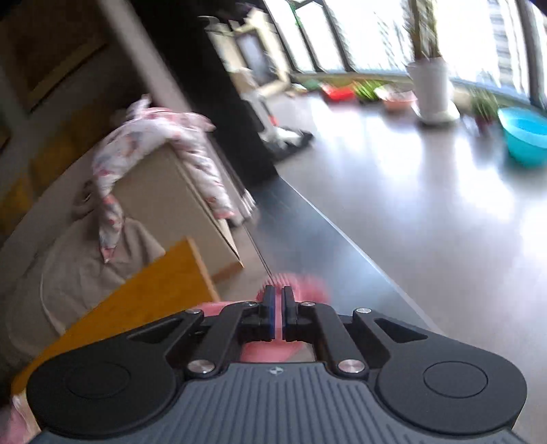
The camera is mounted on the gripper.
Could you estimate how far pixel [341, 221] is from the camera, in meters? Answer: ~1.0 m
I want to know how far pixel [346, 53] is from the camera. [meters] Answer: ~2.0 m
how far between pixel [323, 72] and the tabletop at pixel [144, 294]
[meters] Answer: ~3.0 m
i need the depth for the tabletop at pixel [144, 294]
[meters] Answer: ~0.3 m
How far off is pixel [323, 72] from whoever took this picture, in meters? Answer: ~2.5 m
Has pixel [390, 112] got more than 3 m of space between it and the camera? Answer: No
